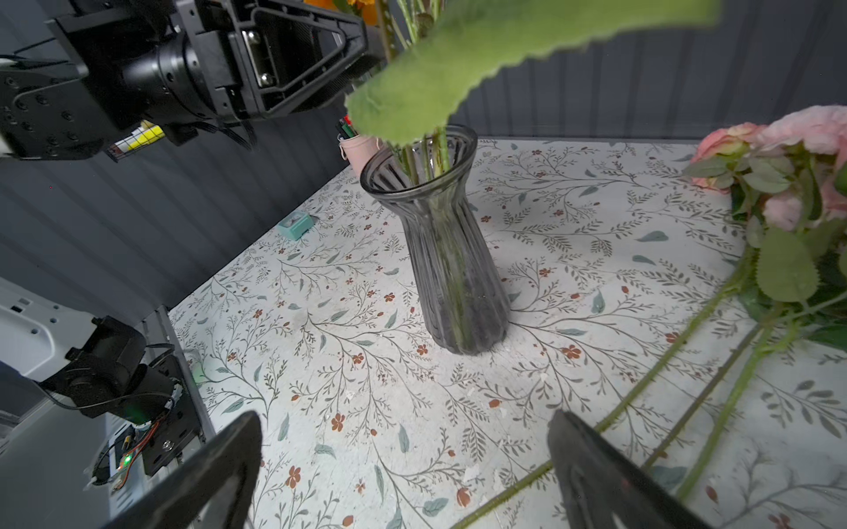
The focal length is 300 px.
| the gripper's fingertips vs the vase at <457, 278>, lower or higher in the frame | lower |
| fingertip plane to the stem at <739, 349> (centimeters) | 11.9 |
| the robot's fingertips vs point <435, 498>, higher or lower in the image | higher |
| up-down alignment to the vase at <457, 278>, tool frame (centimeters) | 5.1 down |
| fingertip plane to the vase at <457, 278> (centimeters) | 17.9 |
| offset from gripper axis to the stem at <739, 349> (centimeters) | 25.7 right, 7.6 down |
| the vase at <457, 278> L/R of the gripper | right |
